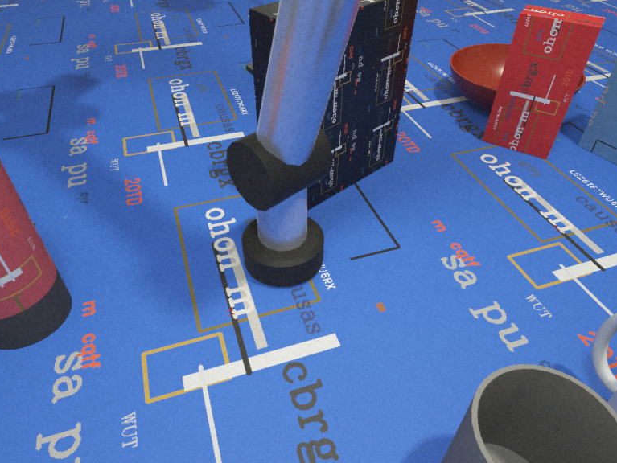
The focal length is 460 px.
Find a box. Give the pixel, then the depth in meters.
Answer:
[540, 78], 0.561 meters

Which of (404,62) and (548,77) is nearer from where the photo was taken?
(404,62)

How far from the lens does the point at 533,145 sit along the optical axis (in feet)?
2.004

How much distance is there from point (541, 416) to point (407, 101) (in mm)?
549

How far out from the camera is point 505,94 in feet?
1.947

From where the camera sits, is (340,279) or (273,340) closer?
(273,340)

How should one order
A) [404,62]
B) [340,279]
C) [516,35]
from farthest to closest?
[516,35] → [404,62] → [340,279]

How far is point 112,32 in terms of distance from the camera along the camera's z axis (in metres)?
0.951

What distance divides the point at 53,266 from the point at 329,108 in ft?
0.959

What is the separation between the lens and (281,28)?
282 millimetres

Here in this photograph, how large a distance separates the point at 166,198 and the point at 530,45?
465 millimetres

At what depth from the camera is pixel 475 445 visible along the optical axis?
23.6 centimetres

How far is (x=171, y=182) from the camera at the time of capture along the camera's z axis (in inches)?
22.45

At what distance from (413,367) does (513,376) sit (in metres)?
0.119

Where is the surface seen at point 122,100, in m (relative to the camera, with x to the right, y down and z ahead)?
(-0.290, -0.204, 0.729)

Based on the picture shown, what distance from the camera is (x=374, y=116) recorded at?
527 mm

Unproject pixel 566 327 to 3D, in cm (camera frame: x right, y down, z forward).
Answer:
(23.0, 8.6, 41.1)

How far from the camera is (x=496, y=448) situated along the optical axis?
0.328 m
